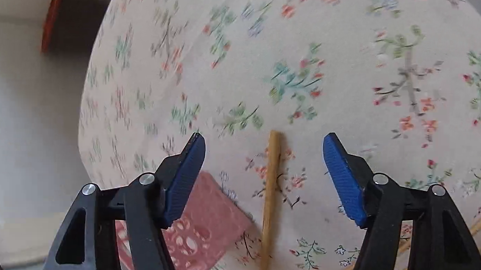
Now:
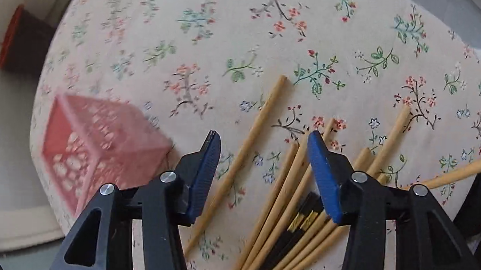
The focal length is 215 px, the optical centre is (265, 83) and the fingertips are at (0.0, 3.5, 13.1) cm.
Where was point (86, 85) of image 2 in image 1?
[140, 122]
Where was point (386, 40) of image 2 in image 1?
out of view
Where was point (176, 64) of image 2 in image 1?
[264, 143]
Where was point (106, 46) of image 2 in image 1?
[160, 82]
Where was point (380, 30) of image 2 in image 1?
out of view
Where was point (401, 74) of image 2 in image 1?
out of view
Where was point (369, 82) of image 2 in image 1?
[467, 197]
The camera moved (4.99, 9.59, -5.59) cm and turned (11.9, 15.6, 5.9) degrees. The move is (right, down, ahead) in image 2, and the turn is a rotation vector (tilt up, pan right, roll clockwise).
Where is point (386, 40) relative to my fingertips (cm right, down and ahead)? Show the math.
In image 1: out of view, so can't triangulate
Depth ≈ 17.3 cm
Right of the camera ≈ 11.1 cm
Down from the camera ≈ -4.0 cm
Offset = (right, down, depth) − fingertips = (11.1, -4.0, 17.3) − (0.0, 3.5, 13.1) = (11.1, -7.5, 4.2) cm
Is that point where the fingertips would close? no
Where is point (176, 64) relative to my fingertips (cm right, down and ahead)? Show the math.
In image 1: (264, 143)
Lens distortion: small
Without the rotation = (264, 143) rotated by (-11.9, -15.6, -5.9) degrees = (211, 201)
Disparity in y = 201 − 64 = 137 px
Pixels from centre = 201 − 83 = 118 px
Depth = (focal length × move down − pixels from centre × move ahead) / disparity = (215 × 9.59 − 118 × (-5.59)) / 137 = (2061.85 − (-659.62)) / 137 = 2721.47 / 137 = 19.9 cm
Right of the camera ≈ -8.8 cm
Down from the camera ≈ -1.9 cm
Offset = (right, down, depth) − fingertips = (-8.8, -1.9, 19.9) − (0.0, 3.5, 13.1) = (-8.8, -5.4, 6.8) cm
Is that point where the fingertips would close? no
